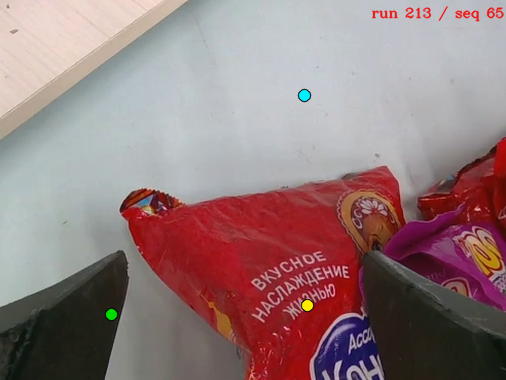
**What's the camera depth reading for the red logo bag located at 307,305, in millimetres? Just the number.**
188

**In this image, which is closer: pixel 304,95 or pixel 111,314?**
pixel 111,314

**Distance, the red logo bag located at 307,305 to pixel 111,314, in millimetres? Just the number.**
94

